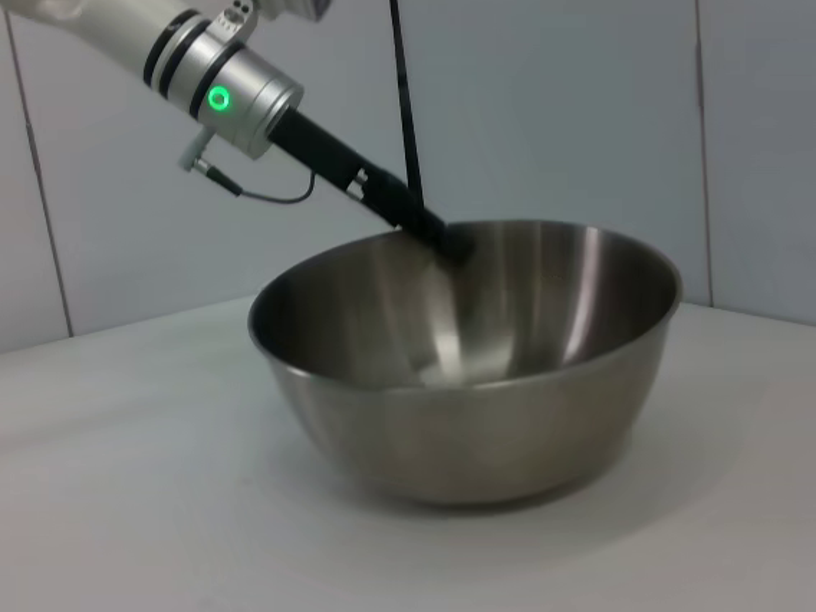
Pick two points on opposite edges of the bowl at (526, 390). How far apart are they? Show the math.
Real size ≈ 18.7 cm
Opposite edges: (281, 388), (663, 340)
Size in pixels = √((663 - 281)² + (388 - 340)²) = 385 px
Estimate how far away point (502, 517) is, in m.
0.422
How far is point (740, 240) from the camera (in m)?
0.666
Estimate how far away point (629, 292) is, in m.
0.499
